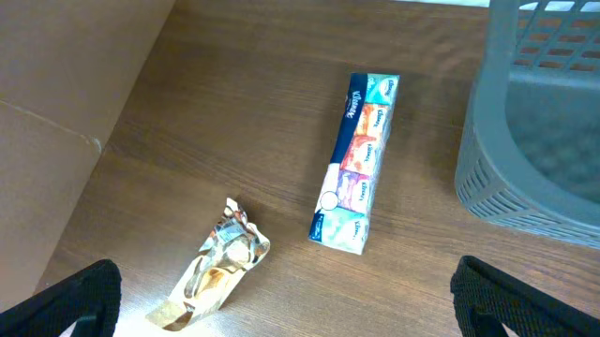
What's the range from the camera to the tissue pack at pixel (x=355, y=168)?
It's 42.7 cm away.

